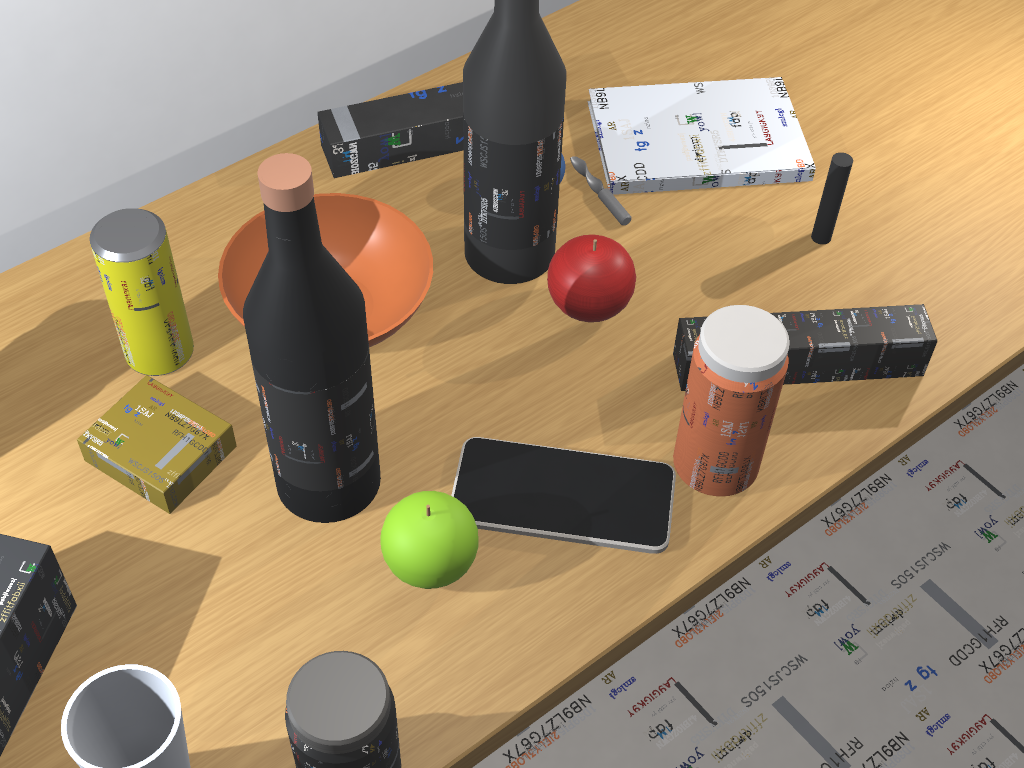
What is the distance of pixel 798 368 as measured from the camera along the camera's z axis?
1060mm

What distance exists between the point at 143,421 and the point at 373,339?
0.18 m

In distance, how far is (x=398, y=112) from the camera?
3.955 feet

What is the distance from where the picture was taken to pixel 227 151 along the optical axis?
1.49m

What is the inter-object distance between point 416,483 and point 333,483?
7.9 centimetres

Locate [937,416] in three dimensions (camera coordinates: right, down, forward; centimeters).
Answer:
(32.8, 2.5, 106.9)

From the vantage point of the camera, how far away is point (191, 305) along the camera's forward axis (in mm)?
1113

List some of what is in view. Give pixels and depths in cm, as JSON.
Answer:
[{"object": "jar", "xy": [342, 714], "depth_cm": 77.5}, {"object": "phone", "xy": [566, 494], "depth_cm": 99.6}]

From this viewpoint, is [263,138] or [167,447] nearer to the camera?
[167,447]

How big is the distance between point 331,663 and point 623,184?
559 millimetres

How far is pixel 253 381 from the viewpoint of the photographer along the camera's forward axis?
106.6 centimetres

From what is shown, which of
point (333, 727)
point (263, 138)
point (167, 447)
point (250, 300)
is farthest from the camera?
point (263, 138)

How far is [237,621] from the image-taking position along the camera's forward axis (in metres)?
0.94

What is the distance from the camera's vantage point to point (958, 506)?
1824mm

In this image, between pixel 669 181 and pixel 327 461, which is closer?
pixel 327 461

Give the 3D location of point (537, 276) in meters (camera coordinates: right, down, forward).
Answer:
(0.021, -0.088, 1.139)

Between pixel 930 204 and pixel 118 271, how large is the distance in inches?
26.99

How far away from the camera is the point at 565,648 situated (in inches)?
36.55
